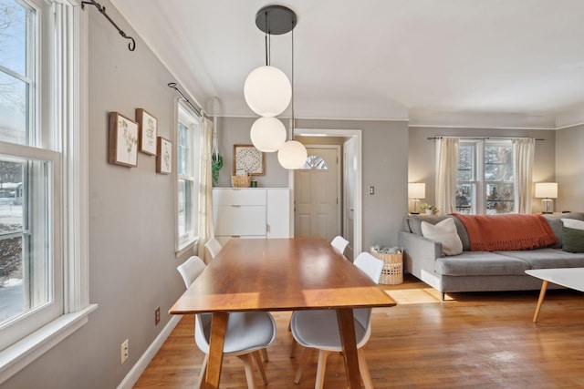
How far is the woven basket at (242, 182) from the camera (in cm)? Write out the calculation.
Opposite edges: (231, 181), (250, 181)
Real size ~ 26.2 cm
Apparent size = 250 - 231 = 19 px
Focal length ~ 270 px
Depth = focal length * real size / apparent size = 270 * 26.2 / 19 = 372.3 cm
